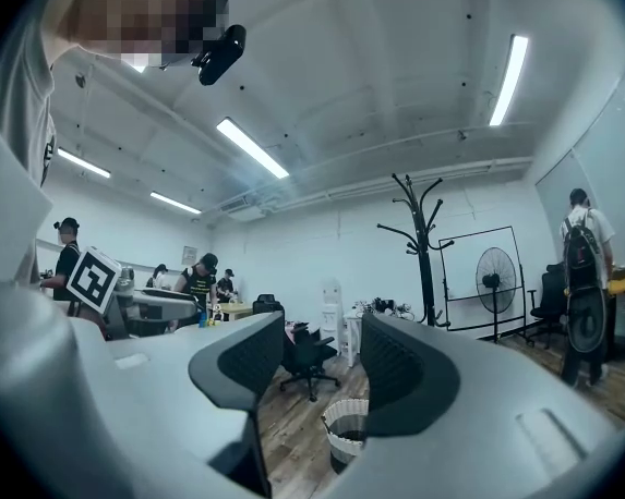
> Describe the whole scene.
A wide-angle view shows a bright, white-walled room with several people, some working at tables on the left and one with a backpack standing on the right. A black coat stand, a large fan, an office chair and a woven basket are also in the room. Pale gripper parts with dark ridged pads fill the foreground.
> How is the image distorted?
Strong fisheye curve with dark corners.
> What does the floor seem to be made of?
The floor seems to be made of wood or wood-look planks.
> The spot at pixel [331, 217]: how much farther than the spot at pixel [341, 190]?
0.64 meters
